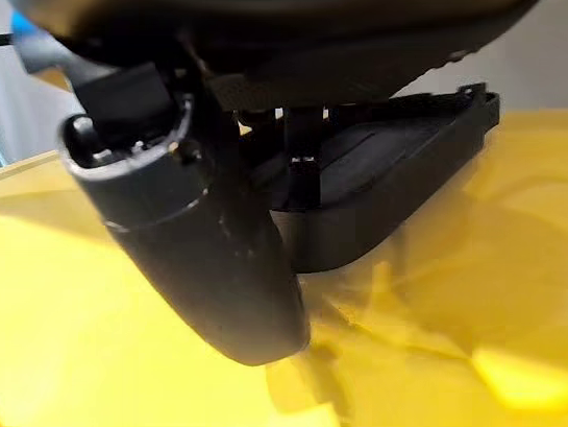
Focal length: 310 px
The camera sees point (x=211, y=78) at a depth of 6.2 centimeters.
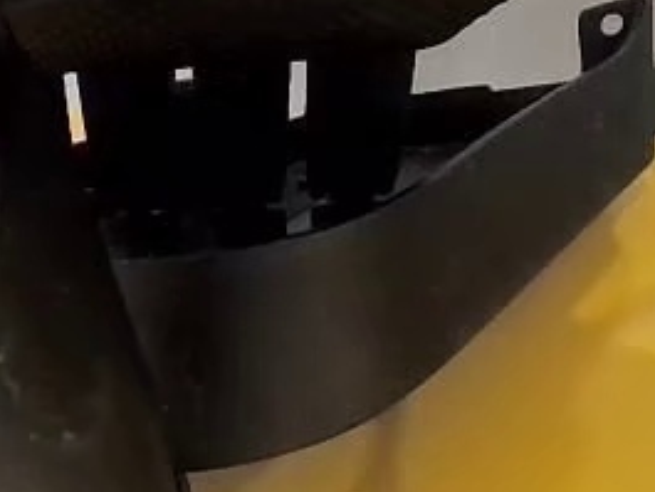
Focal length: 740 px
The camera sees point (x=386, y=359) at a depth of 11.0 centimeters.
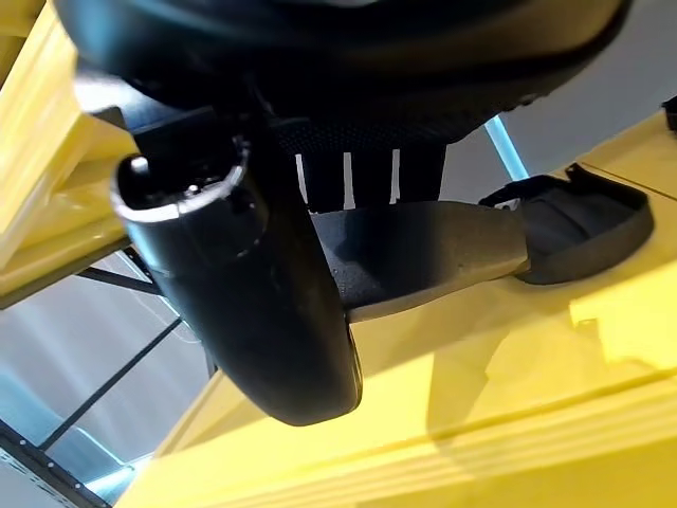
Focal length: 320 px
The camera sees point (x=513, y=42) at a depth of 5.0 centimeters.
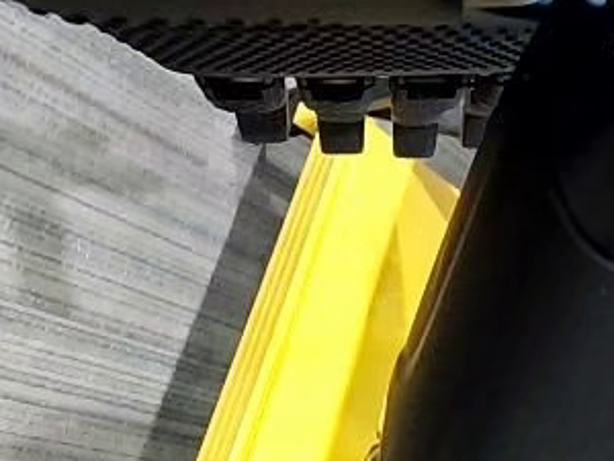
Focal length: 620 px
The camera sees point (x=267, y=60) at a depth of 8.4 centimeters.
